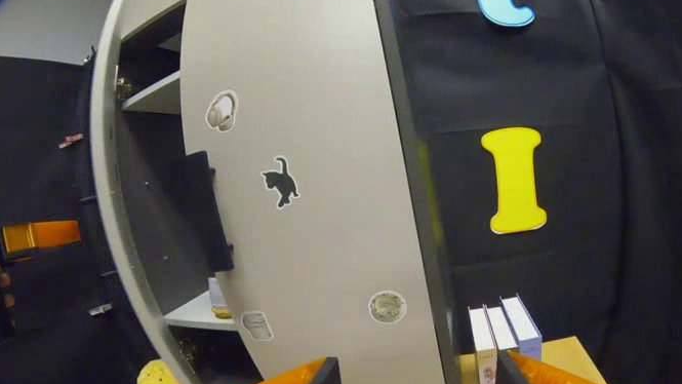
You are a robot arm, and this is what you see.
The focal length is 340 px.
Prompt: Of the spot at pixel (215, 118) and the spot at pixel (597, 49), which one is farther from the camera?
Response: spot at pixel (597, 49)

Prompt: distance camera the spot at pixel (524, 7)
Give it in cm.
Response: 67.2

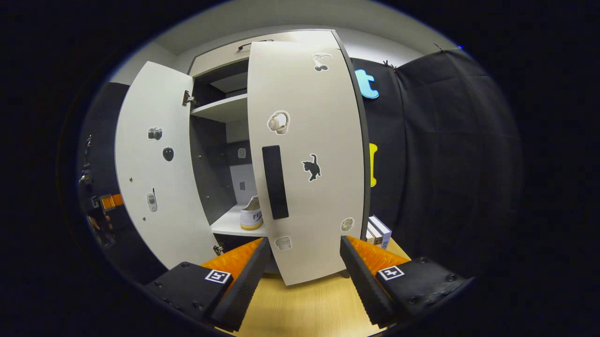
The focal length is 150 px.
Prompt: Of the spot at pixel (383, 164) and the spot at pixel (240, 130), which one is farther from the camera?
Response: spot at pixel (383, 164)

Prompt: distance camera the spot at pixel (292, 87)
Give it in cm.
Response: 28.6

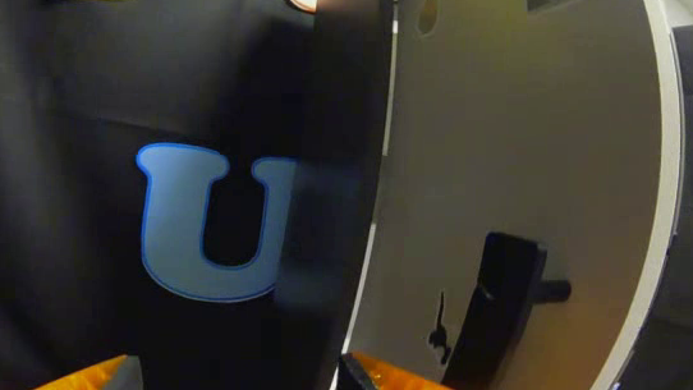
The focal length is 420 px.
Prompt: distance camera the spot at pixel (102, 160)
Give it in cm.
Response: 58.8

